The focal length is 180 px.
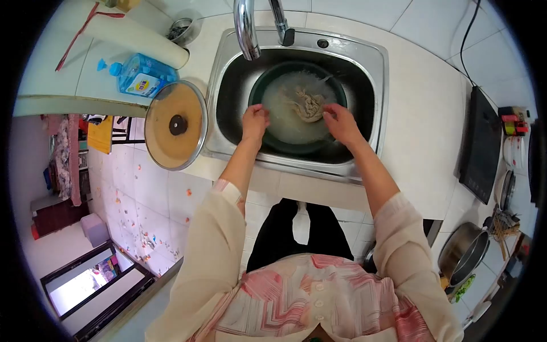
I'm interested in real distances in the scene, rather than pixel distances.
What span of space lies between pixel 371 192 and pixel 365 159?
6.7 centimetres

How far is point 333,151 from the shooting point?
544mm

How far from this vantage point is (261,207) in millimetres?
1157

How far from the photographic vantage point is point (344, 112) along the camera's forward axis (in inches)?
14.72

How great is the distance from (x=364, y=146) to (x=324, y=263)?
0.783 feet

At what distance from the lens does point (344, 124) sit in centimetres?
35.2

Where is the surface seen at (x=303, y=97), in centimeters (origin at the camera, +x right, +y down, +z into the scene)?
(8.6, -21.1, 52.9)

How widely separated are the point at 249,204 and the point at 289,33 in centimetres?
101.2

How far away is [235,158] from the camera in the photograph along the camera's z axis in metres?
0.355

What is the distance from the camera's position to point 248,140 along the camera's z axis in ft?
1.218

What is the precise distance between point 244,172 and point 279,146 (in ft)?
0.652

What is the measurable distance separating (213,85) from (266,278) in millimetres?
481

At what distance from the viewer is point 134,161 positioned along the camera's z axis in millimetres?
1540

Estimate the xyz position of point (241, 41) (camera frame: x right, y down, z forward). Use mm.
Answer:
(-41, -143, 166)

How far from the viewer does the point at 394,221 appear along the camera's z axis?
0.247 metres

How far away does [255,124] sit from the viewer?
1.274ft

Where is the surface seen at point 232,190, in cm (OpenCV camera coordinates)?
(-7.9, 5.0, 31.0)
